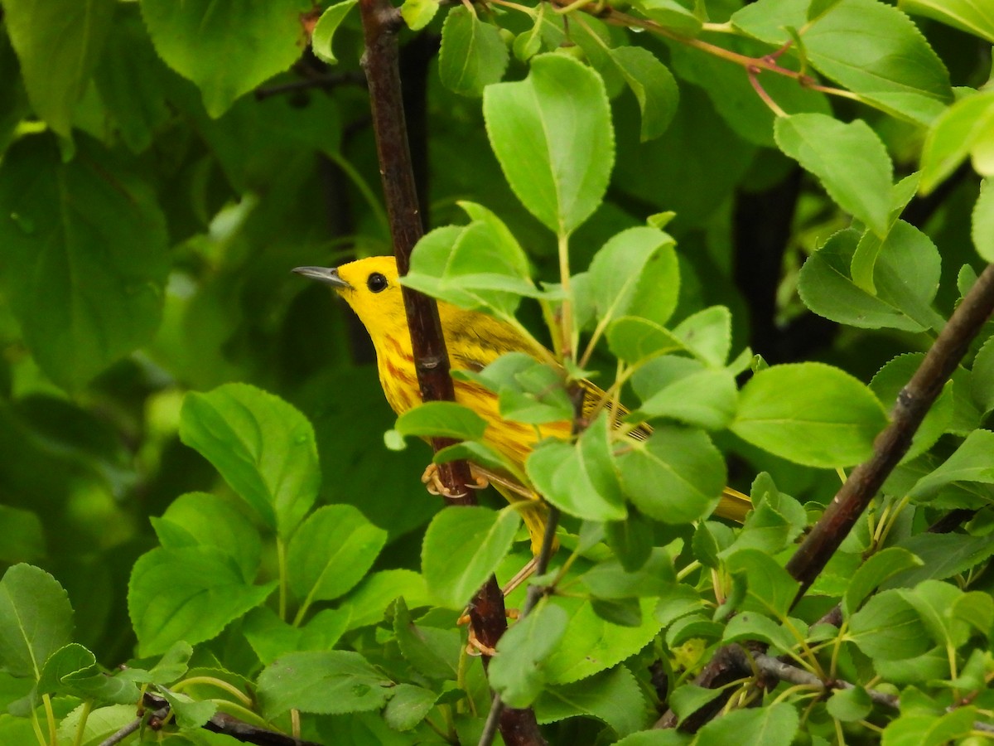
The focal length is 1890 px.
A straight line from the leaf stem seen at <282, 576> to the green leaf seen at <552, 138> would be 0.187m long.
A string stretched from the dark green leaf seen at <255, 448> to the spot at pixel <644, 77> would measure 0.151m.
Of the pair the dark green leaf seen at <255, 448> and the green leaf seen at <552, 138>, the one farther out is the dark green leaf.
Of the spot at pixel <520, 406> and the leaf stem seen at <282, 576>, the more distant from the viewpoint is the leaf stem seen at <282, 576>.
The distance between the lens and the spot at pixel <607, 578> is 0.389m.
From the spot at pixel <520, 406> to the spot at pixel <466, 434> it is 0.017m.
